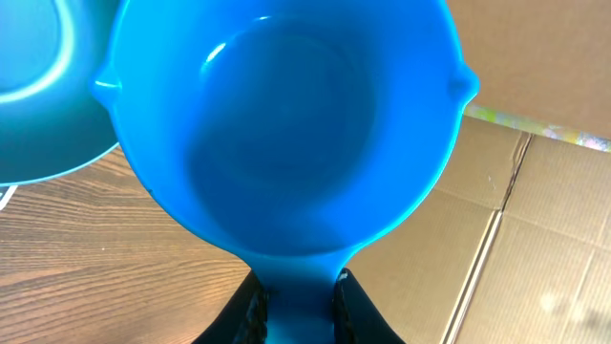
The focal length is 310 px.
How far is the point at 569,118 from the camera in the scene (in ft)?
2.153

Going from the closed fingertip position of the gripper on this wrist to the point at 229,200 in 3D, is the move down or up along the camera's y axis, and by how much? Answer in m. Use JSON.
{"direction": "up", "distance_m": 0.025}

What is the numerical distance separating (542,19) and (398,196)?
21.44 inches

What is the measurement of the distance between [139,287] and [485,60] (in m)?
0.709

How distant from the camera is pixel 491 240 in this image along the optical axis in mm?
731

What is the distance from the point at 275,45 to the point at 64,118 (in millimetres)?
192

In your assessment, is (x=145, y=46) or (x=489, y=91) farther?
(x=489, y=91)

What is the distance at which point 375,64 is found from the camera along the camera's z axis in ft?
0.336

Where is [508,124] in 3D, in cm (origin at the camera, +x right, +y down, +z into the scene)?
(50.6, -12.0, 77.2)

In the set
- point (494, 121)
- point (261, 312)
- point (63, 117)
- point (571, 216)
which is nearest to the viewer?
point (261, 312)

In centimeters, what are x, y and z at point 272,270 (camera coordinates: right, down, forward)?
(-0.8, 2.4, 7.5)

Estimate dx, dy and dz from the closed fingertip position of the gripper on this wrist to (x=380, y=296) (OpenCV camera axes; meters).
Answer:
(0.192, 0.286, 0.703)

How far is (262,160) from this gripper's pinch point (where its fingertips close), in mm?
43

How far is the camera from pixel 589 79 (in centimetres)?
52.3

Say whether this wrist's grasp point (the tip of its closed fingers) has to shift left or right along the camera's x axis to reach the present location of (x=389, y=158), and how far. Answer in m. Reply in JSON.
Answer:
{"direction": "right", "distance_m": 0.028}

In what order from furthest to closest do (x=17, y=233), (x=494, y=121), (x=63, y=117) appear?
(x=494, y=121) > (x=17, y=233) > (x=63, y=117)

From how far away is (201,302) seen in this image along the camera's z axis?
555 millimetres

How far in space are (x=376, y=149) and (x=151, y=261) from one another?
1.348 feet

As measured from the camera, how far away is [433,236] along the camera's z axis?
2.560 feet

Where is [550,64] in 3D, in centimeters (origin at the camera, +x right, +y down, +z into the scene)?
(42.3, -18.7, 53.2)

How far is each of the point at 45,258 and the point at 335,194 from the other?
33.5 centimetres

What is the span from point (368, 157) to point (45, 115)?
23.1cm

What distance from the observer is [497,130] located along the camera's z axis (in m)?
0.779

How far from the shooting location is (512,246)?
2.341ft

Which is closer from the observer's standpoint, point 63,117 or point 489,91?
point 63,117

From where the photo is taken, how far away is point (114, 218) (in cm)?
34.8

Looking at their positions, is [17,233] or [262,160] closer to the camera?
[262,160]
